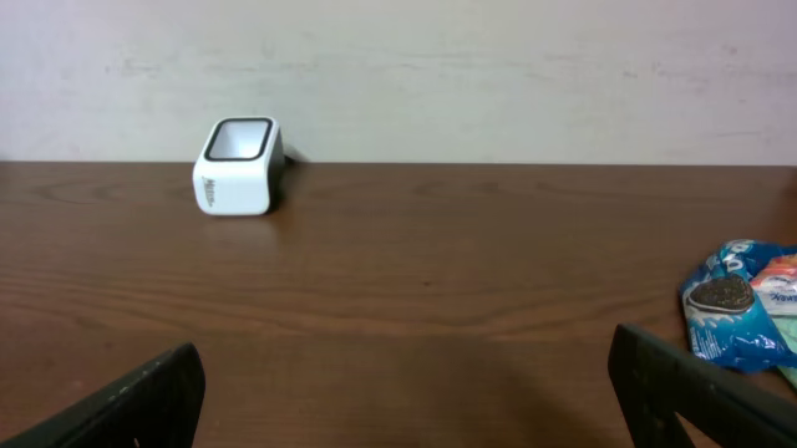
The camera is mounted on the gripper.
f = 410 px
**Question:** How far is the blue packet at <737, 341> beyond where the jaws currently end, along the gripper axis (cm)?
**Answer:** 14.8 cm forward.

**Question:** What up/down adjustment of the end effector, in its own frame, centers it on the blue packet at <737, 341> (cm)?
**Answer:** Go 12.0 cm down.

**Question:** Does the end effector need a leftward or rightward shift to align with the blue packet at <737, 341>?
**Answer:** It's right for the blue packet at <737, 341>.

